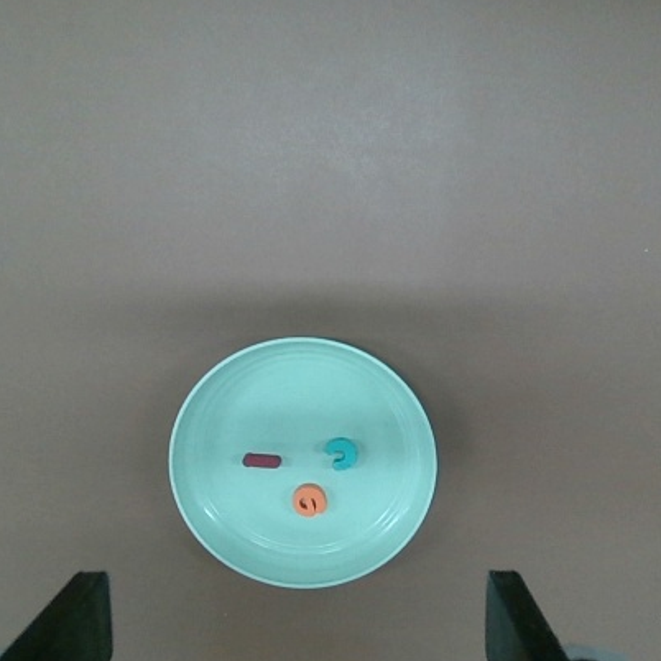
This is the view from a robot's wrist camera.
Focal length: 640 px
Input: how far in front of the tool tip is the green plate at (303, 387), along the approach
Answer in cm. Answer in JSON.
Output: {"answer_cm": 31.6}
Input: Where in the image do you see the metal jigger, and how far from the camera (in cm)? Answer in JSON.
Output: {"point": null, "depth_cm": null}
